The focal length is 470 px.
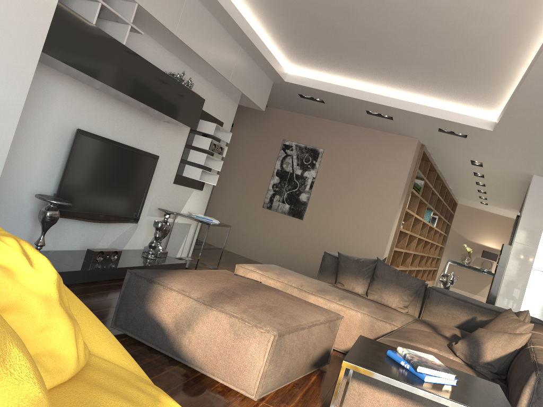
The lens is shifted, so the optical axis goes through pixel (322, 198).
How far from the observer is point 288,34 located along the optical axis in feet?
15.6

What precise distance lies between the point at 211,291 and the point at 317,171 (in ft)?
15.7

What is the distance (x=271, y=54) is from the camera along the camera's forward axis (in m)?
5.29

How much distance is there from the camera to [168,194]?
5186 mm

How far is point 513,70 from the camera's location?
13.2 ft

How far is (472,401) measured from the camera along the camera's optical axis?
157 centimetres

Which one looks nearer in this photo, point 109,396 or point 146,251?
point 109,396

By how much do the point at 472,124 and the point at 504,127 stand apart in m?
0.40

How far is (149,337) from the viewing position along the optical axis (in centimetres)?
262

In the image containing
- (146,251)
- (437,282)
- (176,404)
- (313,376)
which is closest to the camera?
(176,404)

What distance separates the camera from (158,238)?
183 inches

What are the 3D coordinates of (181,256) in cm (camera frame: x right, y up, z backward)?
(-178, -73, -585)

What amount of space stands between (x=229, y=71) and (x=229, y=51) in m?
0.21

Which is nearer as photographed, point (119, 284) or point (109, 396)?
point (109, 396)

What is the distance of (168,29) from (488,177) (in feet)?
20.2

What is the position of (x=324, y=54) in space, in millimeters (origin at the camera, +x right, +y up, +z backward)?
(23, 1561, -5034)

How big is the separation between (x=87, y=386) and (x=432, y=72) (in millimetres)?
4216

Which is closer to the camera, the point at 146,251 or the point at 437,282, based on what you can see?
the point at 146,251

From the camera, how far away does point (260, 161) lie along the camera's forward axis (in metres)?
7.76

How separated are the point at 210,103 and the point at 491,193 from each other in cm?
660

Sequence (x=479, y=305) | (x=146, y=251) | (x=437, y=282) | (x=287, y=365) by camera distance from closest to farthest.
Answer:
(x=287, y=365) < (x=479, y=305) < (x=146, y=251) < (x=437, y=282)

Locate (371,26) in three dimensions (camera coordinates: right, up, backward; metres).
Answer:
(0.42, 1.48, -3.99)

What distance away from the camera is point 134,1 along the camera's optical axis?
3.36m
